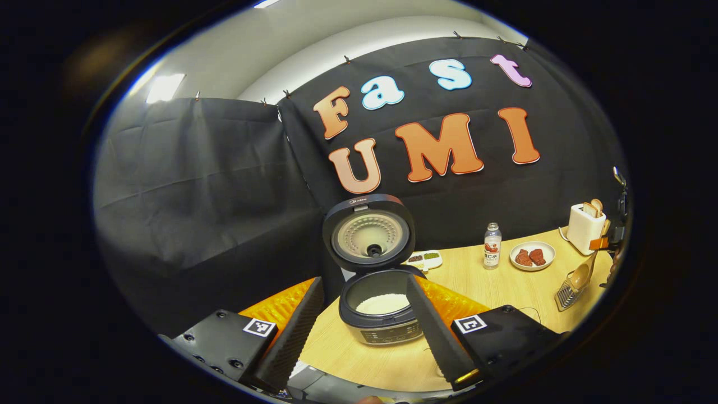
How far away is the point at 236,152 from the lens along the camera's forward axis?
0.774m

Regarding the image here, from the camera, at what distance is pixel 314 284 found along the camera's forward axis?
12.3 centimetres

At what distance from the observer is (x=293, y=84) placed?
3.704 feet

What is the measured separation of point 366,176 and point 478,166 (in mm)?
565

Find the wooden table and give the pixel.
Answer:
[505,292]

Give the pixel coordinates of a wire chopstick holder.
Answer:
(566, 294)

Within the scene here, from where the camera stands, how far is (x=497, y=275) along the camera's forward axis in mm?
424

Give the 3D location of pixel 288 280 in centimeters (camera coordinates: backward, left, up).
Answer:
(-82.7, 38.0, -46.3)

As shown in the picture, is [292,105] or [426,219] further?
[292,105]

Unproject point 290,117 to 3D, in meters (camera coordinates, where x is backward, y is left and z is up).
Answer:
(-1.125, 0.514, 0.732)

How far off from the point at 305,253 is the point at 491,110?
1.250 metres

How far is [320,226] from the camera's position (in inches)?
44.90

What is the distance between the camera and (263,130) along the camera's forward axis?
3.254 ft

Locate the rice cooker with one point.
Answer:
[382, 313]

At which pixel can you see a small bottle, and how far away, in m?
[492, 246], 0.462 m

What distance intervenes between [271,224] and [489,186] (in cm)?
103.5

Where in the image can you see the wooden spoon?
(580,275)

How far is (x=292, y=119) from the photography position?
1.122m

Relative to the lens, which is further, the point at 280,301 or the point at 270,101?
the point at 270,101

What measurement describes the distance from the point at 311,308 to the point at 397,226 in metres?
0.352

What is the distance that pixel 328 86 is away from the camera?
91.2 centimetres

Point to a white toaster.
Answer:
(583,227)

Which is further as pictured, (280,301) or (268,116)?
(268,116)
